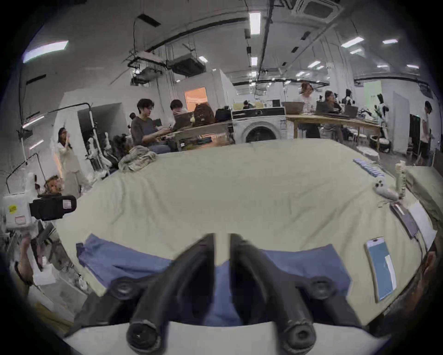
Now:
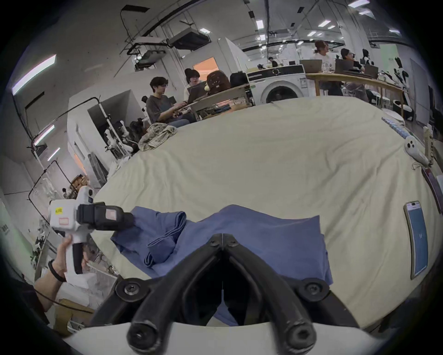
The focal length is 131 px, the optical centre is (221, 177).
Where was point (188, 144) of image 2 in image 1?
[166, 175]
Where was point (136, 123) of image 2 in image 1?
[119, 138]
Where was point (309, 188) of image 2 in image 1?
[271, 232]
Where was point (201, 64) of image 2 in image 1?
[192, 91]
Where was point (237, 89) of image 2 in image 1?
[220, 125]
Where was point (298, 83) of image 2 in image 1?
[278, 124]
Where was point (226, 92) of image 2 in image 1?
[210, 126]
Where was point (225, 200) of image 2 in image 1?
[196, 238]
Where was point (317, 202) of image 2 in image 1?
[277, 245]
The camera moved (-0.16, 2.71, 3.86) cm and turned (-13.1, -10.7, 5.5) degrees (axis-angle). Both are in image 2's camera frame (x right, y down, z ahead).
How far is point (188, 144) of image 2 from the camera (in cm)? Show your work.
Same point in image 1: (166, 175)
Lens distortion: small
With the camera's turn undone = (166, 175) rotated by (13.1, 10.7, -5.5) degrees = (191, 149)
Shift in y = 149 - 144 = 5 px, too small to triangulate
Depth ≈ 63.8 cm
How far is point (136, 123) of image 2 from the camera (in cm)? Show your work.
Same point in image 1: (119, 138)
Lens distortion: too large to triangulate
Depth ≈ 375.8 cm
